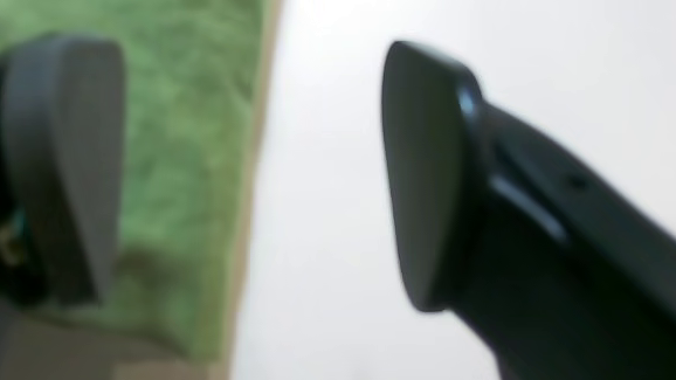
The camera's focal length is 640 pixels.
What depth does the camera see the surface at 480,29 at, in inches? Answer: about 8.2 in
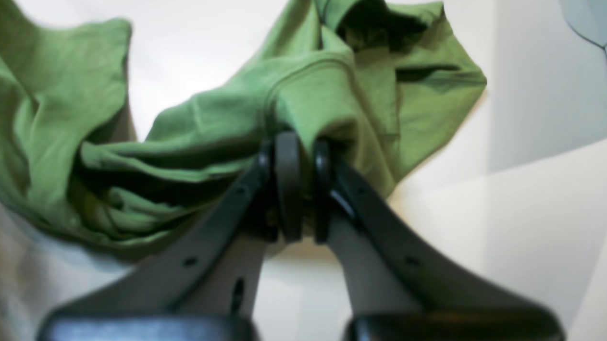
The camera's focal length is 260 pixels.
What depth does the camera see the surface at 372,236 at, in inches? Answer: about 2.6 in
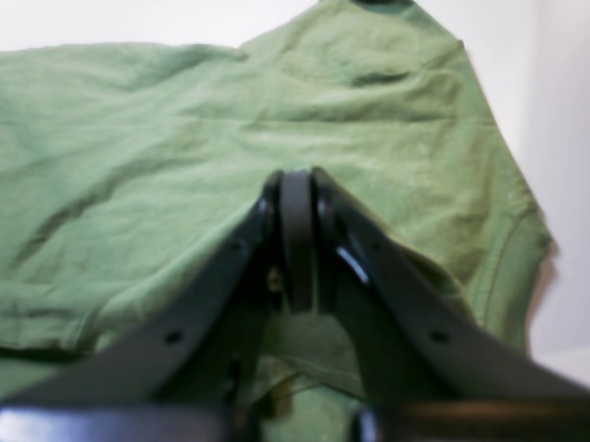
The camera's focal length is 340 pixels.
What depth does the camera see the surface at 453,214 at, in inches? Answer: about 8.3 in
